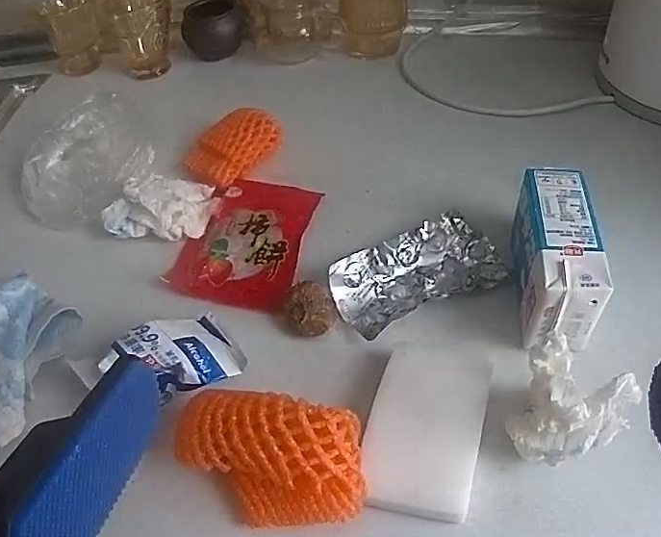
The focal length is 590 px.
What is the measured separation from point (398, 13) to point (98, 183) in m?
0.34

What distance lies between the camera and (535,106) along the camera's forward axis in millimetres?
527

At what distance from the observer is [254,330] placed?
1.265ft

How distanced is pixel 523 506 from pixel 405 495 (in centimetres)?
6.5

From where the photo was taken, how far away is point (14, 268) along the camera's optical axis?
0.44m

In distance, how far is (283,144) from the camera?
51.2 cm

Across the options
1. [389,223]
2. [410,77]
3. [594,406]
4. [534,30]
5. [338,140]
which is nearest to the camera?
[594,406]

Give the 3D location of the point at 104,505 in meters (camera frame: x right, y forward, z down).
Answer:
(-0.040, 0.093, 0.042)

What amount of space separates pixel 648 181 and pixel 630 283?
12.3 cm

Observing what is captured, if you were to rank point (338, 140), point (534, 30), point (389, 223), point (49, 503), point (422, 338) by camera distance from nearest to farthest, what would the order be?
point (49, 503) → point (422, 338) → point (389, 223) → point (338, 140) → point (534, 30)

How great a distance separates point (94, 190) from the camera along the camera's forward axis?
0.46m

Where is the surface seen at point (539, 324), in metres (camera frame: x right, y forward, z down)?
(0.121, 0.333, 0.035)

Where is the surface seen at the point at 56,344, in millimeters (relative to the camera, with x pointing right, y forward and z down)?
(-194, 387, 57)

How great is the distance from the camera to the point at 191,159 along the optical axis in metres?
0.48

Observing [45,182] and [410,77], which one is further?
[410,77]

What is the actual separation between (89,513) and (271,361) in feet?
0.93

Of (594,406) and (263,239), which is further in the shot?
(263,239)

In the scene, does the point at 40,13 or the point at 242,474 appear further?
the point at 40,13

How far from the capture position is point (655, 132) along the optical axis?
0.49 meters

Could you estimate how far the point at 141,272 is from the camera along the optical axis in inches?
16.76

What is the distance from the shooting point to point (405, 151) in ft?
1.63

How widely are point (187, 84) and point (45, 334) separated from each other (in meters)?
0.32

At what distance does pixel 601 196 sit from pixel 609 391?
225 mm
